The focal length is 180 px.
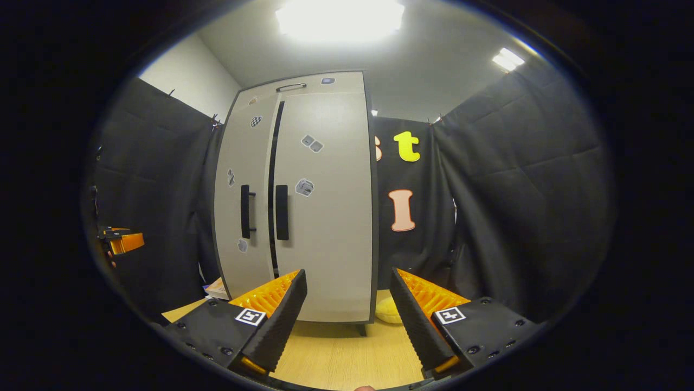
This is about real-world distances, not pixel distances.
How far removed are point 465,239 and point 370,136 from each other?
91.6 cm

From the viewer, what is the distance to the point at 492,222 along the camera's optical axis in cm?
65.0

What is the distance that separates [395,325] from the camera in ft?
1.657

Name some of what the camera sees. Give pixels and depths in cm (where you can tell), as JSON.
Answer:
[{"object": "light wooden table", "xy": [347, 353]}, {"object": "shoe cabinet", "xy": [304, 201], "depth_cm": 41.3}]

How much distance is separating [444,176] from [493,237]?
600 mm

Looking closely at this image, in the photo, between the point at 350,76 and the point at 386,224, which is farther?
the point at 386,224

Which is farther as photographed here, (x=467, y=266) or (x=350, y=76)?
(x=467, y=266)

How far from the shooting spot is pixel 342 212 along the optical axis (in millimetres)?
423

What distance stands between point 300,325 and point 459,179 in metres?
1.222

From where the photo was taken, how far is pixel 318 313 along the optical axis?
40.2 cm

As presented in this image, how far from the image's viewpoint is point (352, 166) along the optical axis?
428 mm

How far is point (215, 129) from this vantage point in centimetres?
102.8

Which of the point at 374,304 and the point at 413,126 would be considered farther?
the point at 413,126

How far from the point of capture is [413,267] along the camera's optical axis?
106.7 centimetres

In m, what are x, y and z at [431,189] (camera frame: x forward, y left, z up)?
(1.114, -0.585, 0.078)

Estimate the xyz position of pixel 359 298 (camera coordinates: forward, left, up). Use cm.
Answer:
(41.3, -3.1, -31.6)

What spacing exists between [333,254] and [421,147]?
1.135m

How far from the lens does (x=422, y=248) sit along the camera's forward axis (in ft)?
3.574
